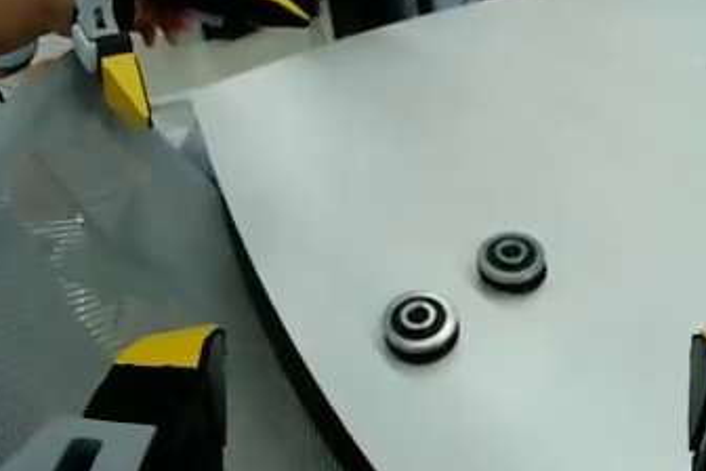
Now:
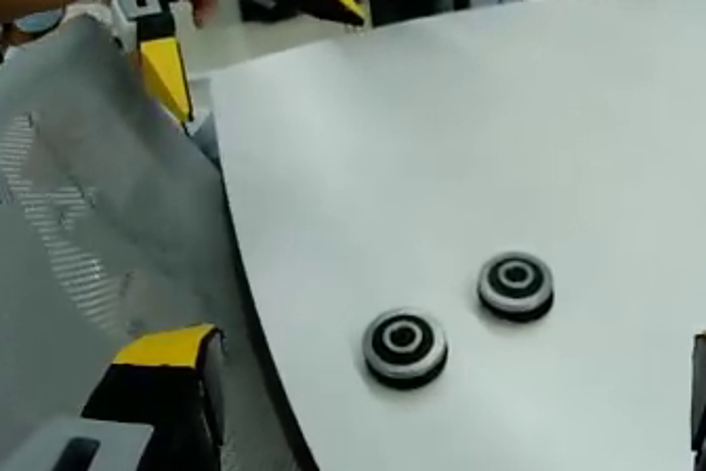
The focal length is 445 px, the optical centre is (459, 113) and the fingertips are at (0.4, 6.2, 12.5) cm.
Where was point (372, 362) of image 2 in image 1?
[392, 340]
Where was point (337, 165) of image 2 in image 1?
[324, 169]
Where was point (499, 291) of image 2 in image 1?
[496, 267]
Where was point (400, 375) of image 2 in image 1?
[418, 350]
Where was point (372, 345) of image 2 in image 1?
[391, 325]
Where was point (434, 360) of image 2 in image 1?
[447, 335]
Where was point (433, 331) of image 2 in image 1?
[445, 308]
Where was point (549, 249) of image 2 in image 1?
[537, 227]
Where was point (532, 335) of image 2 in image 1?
[530, 305]
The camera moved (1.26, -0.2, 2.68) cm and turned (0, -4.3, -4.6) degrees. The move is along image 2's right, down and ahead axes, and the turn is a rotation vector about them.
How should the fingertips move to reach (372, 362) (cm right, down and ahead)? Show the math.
Same point in image 1: (392, 340)
Lens distortion: significant, but it mostly cancels in the depth
With the camera's turn undone = (392, 340) rotated by (0, 4.3, 4.6) degrees = (408, 333)
Shift in x = 408 − 372 = 36 px
Pixels from centre = 408 − 459 = -51 px
Depth = (focal length × move right − pixels from centre × move ahead) / shift = (445 × 1.26 − (-51) × 2.68) / 36 = (560.7 − (-136.68)) / 36 = 697.38 / 36 = 19.4 cm
Right of the camera ≈ -4.3 cm
Down from the camera ≈ 12.4 cm
Offset = (right, down, depth) − fingertips = (-4.3, 12.4, 19.4) − (0.4, 6.2, 12.5) = (-4.7, 6.2, 6.9) cm
Between the fingers? no
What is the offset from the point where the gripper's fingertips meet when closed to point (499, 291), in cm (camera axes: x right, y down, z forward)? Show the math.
Same point in image 1: (496, 267)
Lens distortion: too large to triangulate
Depth by eye ≈ 22.6 cm
Right of the camera ≈ 2.1 cm
Down from the camera ≈ 9.6 cm
Offset = (right, down, depth) − fingertips = (2.1, 9.6, 22.6) − (0.4, 6.2, 12.5) = (1.7, 3.4, 10.1) cm
Between the fingers? no
